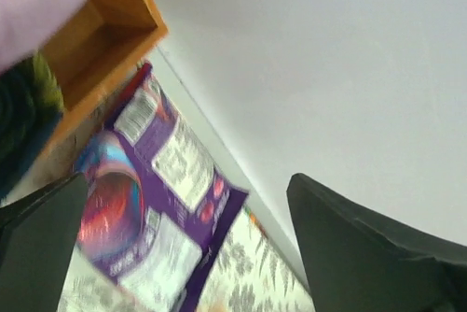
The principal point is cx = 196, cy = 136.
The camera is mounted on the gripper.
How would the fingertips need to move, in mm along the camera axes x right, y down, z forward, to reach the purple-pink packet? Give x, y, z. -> -20, 33, 99
